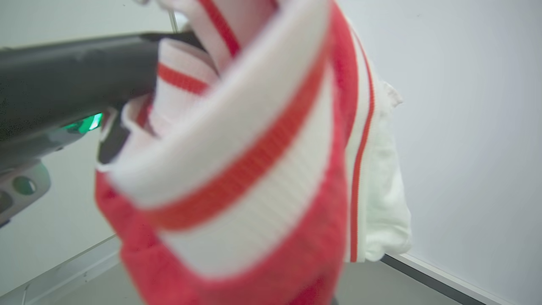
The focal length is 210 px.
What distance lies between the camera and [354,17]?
0.404 meters

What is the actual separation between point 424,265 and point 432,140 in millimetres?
347

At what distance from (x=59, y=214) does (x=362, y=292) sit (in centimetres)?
85.6

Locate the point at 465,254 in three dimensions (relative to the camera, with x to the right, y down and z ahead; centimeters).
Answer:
(44.1, 19.5, 44.6)

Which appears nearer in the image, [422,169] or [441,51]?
[441,51]

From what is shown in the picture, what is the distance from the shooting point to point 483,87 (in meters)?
0.315

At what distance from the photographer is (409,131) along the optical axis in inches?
16.84

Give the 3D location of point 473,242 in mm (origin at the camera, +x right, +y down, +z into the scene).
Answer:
(436, 158, 423)

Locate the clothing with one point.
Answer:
(254,169)

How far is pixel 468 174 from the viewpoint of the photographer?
0.381 meters

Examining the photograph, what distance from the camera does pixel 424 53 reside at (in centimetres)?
35.1

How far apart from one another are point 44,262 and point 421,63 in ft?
3.397

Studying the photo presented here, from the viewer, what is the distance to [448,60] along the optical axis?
333mm

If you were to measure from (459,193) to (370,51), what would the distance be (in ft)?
1.111

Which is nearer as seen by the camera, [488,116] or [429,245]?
[488,116]

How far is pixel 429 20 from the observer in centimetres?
32.7

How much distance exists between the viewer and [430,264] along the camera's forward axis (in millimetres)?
515

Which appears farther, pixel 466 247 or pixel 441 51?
pixel 466 247
